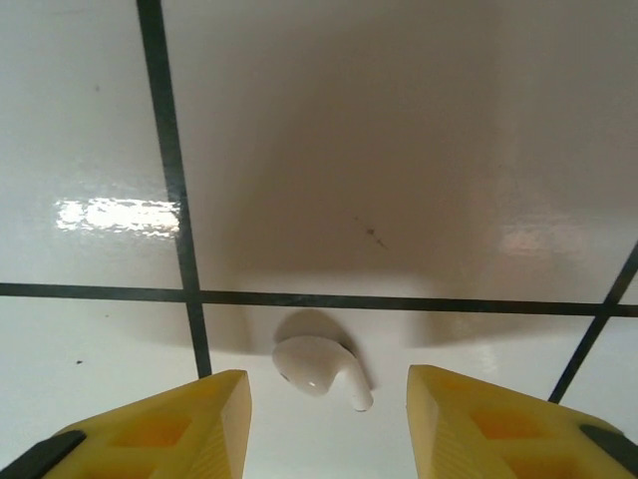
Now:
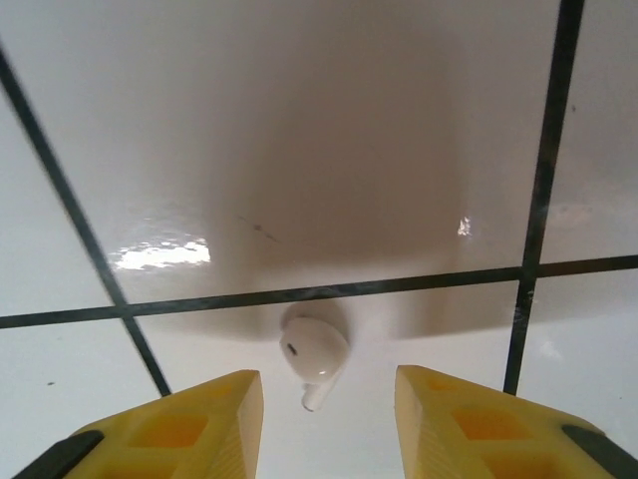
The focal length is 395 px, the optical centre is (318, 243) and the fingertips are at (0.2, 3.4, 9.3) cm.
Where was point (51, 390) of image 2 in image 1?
[77, 370]
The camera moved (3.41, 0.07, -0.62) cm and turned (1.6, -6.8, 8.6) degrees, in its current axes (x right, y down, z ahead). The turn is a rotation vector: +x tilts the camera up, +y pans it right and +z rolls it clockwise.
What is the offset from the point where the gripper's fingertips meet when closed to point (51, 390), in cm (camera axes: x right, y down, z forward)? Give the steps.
Match in image 1: (77, 370)
Lens distortion: small
Corrected for the turn = (77, 370) rotated by (-1.6, 6.8, -8.6) degrees = (156, 404)
Disparity in x = 156 - 51 = 105 px
Pixels from centre = 156 - 318 = -162 px
Depth = (focal length * move right - pixels from centre * move ahead) / disparity = (395 * 3.41 - (-162) * (-0.62)) / 105 = (1346.95 - 100.44) / 105 = 1246.51 / 105 = 11.9 cm
Right of the camera ~ -8.2 cm
Down from the camera ~ 4.5 cm
From the fingertips = (right, down, depth) - fingertips = (-8.2, 4.5, 11.9) - (0.2, 3.4, 9.3) = (-8.4, 1.1, 2.6) cm
Is that point where the fingertips would close? no
